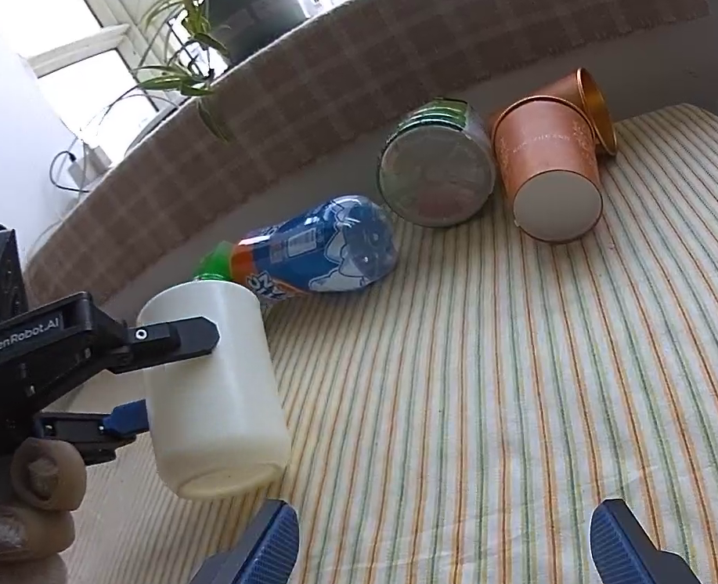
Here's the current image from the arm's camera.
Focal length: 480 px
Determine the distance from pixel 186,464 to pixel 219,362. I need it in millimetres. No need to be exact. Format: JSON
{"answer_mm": 49}
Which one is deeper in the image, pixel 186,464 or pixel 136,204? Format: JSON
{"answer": "pixel 136,204"}
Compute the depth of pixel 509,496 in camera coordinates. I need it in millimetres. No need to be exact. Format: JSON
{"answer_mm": 160}
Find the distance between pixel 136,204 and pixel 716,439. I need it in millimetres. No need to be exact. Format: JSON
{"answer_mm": 595}
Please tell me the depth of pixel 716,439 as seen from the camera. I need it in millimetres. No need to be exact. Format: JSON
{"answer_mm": 128}
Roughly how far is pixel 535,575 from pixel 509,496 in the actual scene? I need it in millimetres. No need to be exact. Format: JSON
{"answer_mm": 35}
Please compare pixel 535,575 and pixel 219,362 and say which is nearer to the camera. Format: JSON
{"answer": "pixel 535,575"}
